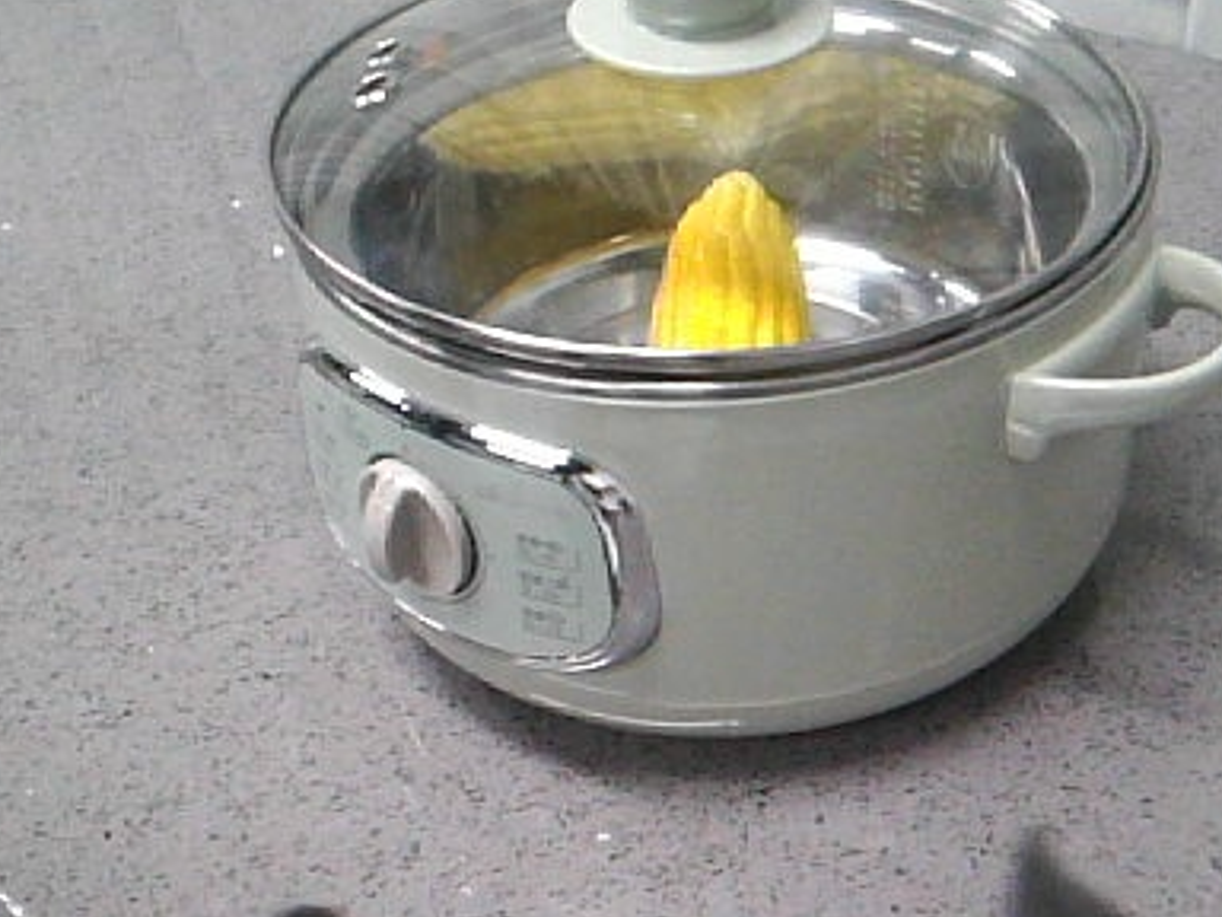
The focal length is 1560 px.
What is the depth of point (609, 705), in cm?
42.1
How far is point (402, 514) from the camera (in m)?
0.389
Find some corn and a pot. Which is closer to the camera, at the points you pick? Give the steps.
Corn: at (730, 291), depth: about 46.2 cm
Pot: at (765, 539), depth: about 37.5 cm
Depths: 37.5 < 46.2
Answer: pot
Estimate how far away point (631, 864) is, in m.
0.423
